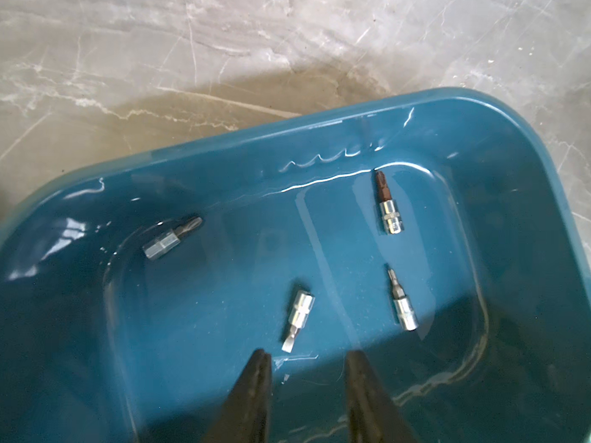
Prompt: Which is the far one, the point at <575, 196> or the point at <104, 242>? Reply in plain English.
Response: Comparing the point at <575, 196> with the point at <104, 242>, the object at greater depth is the point at <575, 196>.

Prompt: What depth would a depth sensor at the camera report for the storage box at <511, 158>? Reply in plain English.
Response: The estimated depth of the storage box at <511, 158> from the camera is 14.0 centimeters.

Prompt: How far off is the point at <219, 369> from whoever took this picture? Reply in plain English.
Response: The photo places the point at <219, 369> at a depth of 17.0 centimeters.

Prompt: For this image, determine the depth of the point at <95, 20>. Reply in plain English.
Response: The camera's distance to the point at <95, 20> comes out to 18.2 centimeters.

